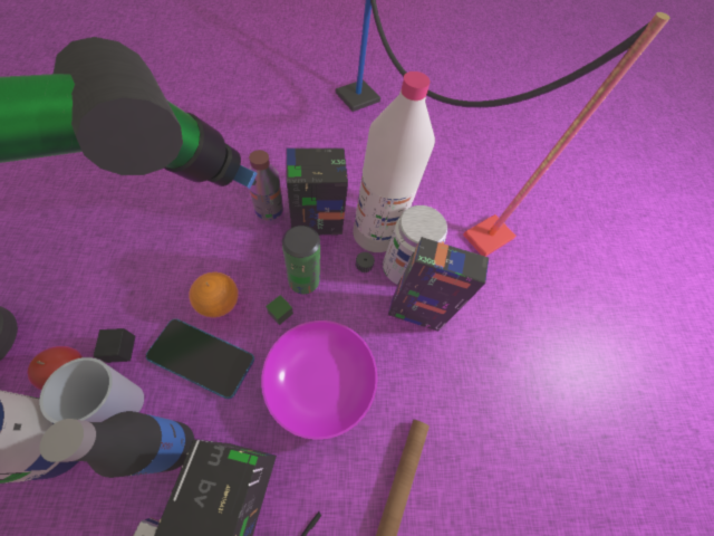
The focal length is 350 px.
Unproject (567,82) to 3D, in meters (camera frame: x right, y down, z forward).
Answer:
(0.261, -0.231, 0.437)

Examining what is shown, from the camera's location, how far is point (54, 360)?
460 mm

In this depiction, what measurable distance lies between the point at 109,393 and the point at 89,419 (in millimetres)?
32

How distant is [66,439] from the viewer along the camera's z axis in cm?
27.2

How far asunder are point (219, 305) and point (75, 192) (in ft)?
1.272

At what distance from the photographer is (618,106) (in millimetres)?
937

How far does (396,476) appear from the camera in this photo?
0.468 meters

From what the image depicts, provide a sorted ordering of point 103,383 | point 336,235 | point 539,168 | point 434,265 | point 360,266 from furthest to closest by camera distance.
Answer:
point 336,235 > point 360,266 > point 539,168 > point 103,383 > point 434,265

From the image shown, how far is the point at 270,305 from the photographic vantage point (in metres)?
0.550

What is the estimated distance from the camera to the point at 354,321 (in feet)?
1.913

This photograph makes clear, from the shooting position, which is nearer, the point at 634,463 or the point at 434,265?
the point at 434,265

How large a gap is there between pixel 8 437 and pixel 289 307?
33.0 cm

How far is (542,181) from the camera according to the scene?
2.553 feet

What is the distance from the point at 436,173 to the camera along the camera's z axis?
2.483 ft

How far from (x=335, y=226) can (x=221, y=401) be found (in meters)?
0.334

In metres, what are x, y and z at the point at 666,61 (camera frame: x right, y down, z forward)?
(0.940, -0.625, 1.068)

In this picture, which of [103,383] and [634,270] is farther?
[634,270]
